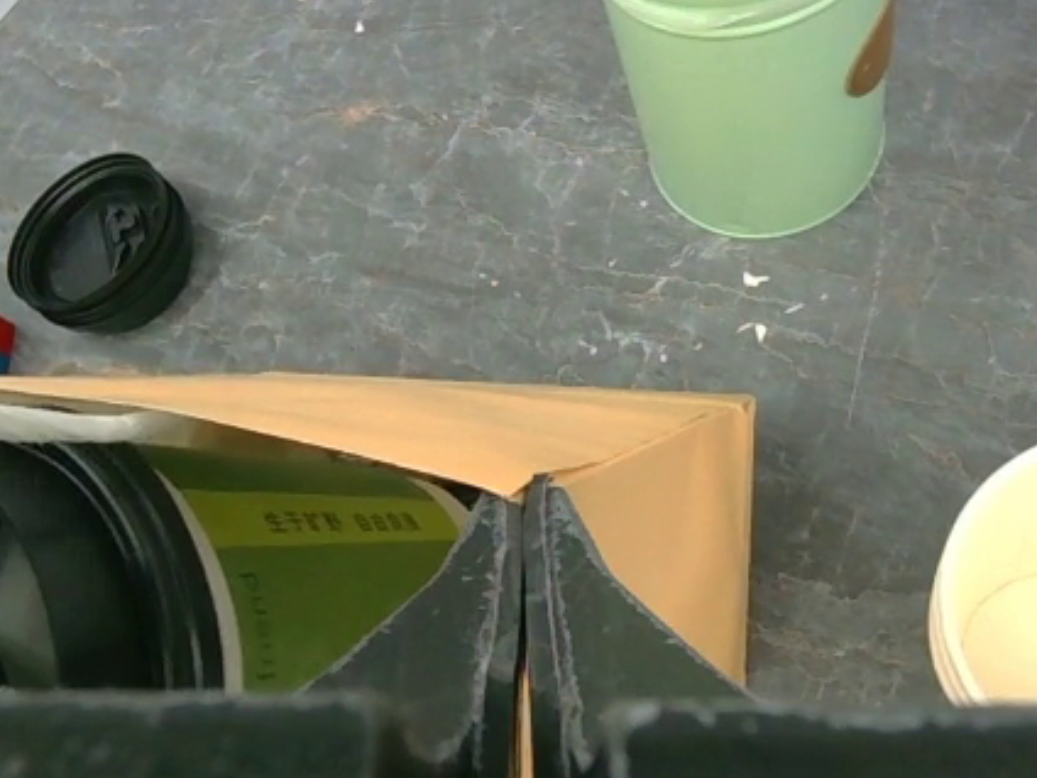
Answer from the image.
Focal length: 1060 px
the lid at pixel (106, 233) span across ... 89 millimeters
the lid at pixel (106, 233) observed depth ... 534 millimeters
